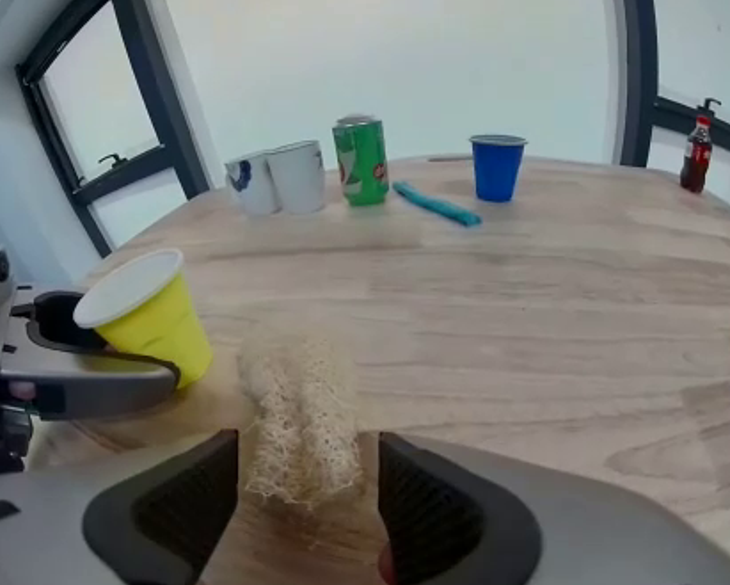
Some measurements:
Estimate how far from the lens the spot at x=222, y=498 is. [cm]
It's roughly 7.1 cm from the lens.
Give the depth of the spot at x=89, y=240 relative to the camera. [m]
It's 1.057 m away.
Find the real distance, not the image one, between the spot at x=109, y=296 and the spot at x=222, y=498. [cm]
Roughly 14.1 cm in a straight line.
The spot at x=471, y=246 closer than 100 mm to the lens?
no
